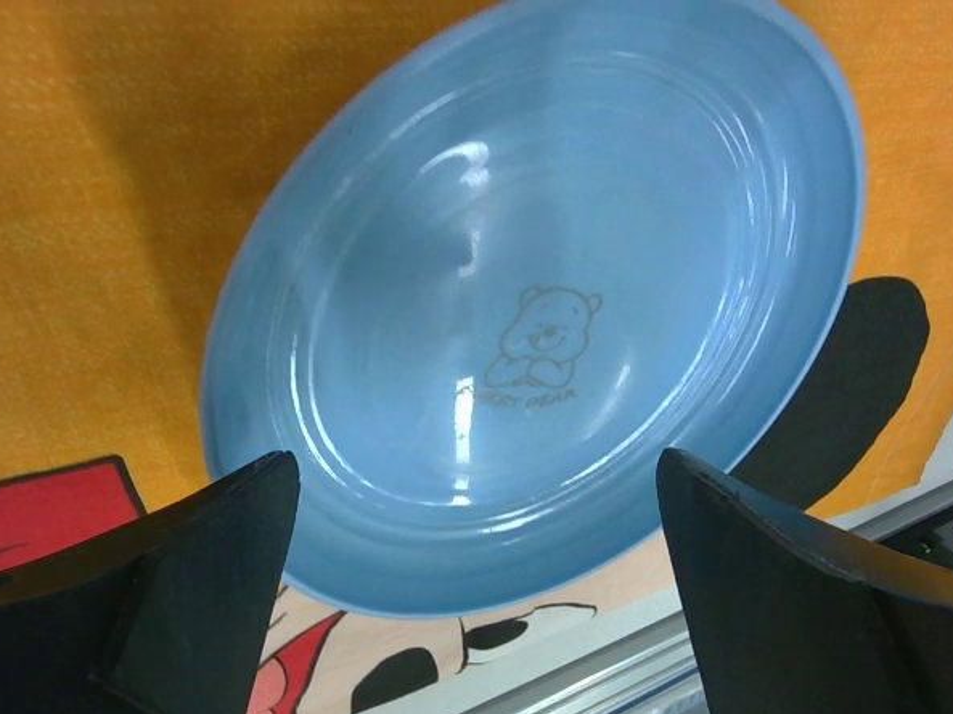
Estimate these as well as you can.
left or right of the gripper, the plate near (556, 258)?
Right
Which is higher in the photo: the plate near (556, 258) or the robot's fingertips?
The plate near (556, 258)
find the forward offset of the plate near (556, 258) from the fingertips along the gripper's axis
2.4 in
